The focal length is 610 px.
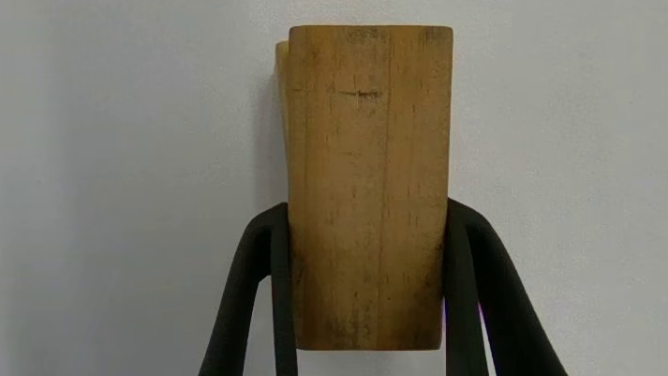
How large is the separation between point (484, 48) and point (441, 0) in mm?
18

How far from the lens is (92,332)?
0.520 ft

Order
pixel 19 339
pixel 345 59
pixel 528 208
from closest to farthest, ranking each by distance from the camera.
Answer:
pixel 345 59, pixel 19 339, pixel 528 208

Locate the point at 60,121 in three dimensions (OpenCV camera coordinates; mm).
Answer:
(-74, -18, 162)

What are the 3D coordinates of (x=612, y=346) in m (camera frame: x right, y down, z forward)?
(0.082, 0.047, 0.179)

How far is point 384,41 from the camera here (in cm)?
11.6

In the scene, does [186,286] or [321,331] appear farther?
[186,286]

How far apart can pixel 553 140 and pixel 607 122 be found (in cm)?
1.8

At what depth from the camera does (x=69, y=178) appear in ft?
0.528

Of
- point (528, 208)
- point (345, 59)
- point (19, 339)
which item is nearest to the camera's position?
point (345, 59)

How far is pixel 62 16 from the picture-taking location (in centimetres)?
16.4

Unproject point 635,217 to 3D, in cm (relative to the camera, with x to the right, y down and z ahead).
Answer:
(8.9, 0.9, 18.3)

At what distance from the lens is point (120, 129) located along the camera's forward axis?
164 millimetres

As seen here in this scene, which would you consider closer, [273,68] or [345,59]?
[345,59]

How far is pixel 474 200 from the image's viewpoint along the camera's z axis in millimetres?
176

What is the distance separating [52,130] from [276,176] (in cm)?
6.2

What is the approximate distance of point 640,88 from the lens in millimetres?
186

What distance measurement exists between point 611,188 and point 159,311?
0.135m

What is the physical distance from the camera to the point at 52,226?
0.523 ft

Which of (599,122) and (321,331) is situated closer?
(321,331)

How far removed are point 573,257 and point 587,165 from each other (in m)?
0.027

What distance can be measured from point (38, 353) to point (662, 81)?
0.195 meters

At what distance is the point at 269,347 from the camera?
0.165m
